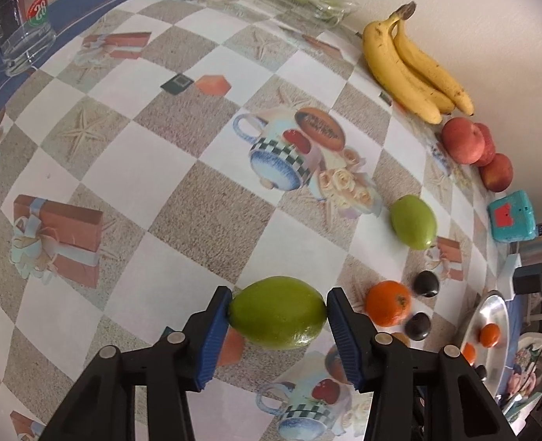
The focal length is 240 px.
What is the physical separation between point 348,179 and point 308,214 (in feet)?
0.178

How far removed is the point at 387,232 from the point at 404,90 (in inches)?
7.80

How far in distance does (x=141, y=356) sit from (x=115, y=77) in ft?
0.718

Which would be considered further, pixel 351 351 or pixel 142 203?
pixel 142 203

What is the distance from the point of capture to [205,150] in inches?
6.48

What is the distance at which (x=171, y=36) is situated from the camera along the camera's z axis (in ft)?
0.590

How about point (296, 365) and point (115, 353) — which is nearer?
point (115, 353)

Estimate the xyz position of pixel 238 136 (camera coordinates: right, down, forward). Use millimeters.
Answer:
(-25, -65, 175)

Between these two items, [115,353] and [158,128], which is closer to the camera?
[115,353]

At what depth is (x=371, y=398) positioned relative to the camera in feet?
0.499

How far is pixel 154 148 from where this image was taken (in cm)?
15.2

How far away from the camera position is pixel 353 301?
171 millimetres

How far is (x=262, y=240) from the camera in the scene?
161mm

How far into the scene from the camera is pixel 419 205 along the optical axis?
17.6 cm

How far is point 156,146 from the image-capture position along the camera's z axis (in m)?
0.153

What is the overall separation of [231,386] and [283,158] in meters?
0.168

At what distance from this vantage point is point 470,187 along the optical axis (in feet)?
0.944

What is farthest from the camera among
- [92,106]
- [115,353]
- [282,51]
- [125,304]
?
[282,51]

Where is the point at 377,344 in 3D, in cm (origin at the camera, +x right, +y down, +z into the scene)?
(3.6, 4.2, 6.8)

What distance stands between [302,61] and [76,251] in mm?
273

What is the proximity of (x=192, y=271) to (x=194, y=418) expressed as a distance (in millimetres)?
102

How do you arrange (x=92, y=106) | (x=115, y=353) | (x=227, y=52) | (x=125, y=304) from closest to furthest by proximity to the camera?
(x=115, y=353), (x=125, y=304), (x=92, y=106), (x=227, y=52)

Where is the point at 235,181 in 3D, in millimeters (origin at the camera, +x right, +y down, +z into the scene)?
(-25, -27, 166)
